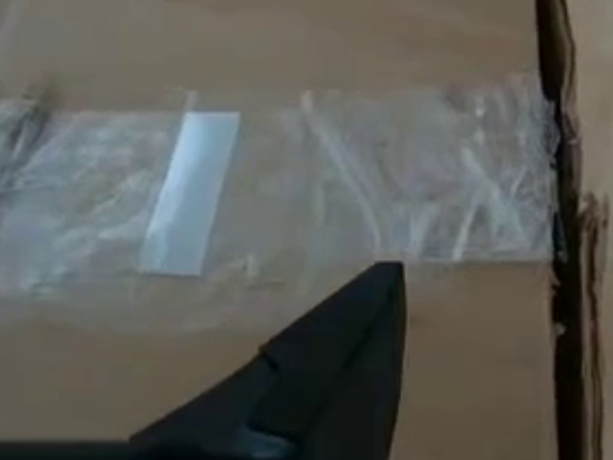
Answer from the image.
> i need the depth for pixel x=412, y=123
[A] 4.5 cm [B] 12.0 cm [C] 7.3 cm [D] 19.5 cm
[D]
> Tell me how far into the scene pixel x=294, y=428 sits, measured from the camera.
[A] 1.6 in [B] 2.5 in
[B]
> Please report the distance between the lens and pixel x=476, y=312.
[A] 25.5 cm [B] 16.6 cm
[B]
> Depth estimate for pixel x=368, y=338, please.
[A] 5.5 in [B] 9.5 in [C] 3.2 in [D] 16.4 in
[C]
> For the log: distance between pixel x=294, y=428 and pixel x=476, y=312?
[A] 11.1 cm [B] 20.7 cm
[A]
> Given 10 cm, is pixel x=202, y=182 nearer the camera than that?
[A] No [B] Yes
[A]
